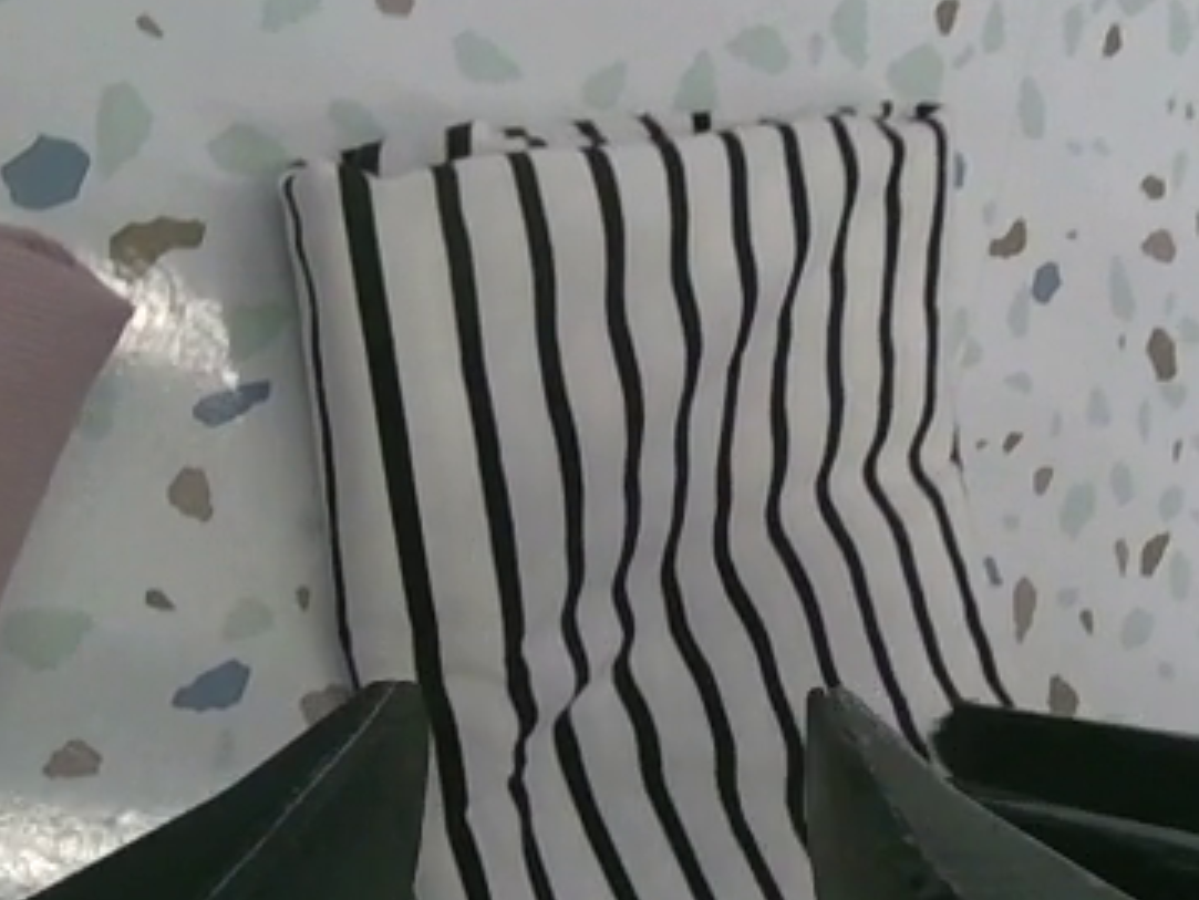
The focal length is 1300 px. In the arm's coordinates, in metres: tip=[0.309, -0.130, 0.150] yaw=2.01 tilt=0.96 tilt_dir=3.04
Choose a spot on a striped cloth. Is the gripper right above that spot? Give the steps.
Striped cloth: pixel (629, 383)
Going straight down, the gripper lands at: (218, 579)
Error right in the image ≈ 0.084 m
Error up in the image ≈ 0.040 m
Image right, in the arm's axes = (cos(yaw), sin(yaw)) = (cos(2.01), sin(2.01)) = (-0.425, 0.905)
Image up, in the arm's axes = (-sin(yaw), cos(yaw)) = (-0.905, -0.425)
Move = error right · image right + error up · image up = 0.084 · (-0.425, 0.905) + 0.040 · (-0.905, -0.425) = (-0.072, 0.059) m
Target = tip + move = (0.309, -0.130) + (-0.072, 0.059) = (0.237, -0.071) m
Distance to move = √((-0.072)² + 0.059²) = 0.093 m
Lined up (within 0.02 m)? 0.093 ≥ 0.02, so no
